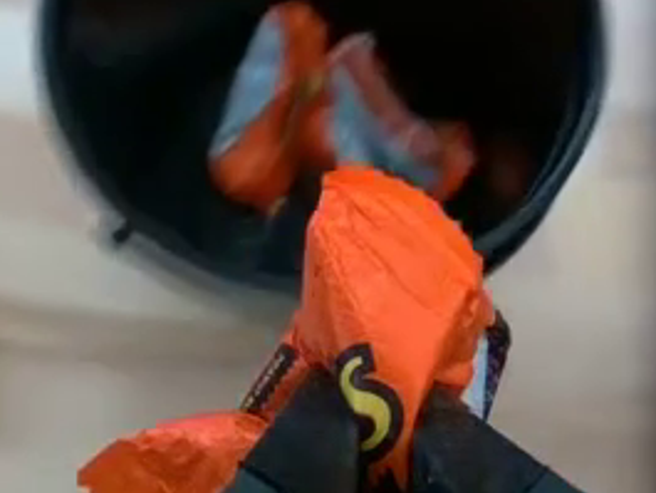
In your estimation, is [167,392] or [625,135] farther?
[625,135]

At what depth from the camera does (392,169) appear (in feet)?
0.94

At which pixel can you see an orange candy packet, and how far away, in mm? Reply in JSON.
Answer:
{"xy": [387, 293], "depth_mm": 101}

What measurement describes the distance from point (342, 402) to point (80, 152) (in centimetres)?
12.5

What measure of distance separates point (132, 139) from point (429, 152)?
0.334ft

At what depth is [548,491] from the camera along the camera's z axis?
71 millimetres

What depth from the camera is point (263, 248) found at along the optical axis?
29.6cm

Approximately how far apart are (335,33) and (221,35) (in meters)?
0.04

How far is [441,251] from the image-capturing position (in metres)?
0.11

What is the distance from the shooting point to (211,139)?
1.013 ft

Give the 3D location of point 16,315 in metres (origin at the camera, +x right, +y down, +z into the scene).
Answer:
(-0.116, 0.026, 0.296)

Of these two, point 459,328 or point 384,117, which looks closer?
point 459,328

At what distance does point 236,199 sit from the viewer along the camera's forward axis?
0.30 metres

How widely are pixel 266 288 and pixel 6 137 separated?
176mm

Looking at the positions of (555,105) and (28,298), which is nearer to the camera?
(555,105)

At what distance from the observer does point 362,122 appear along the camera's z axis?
286 millimetres

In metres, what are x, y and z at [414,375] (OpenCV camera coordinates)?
(0.010, 0.015, 0.094)

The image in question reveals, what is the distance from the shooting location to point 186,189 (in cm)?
30.2
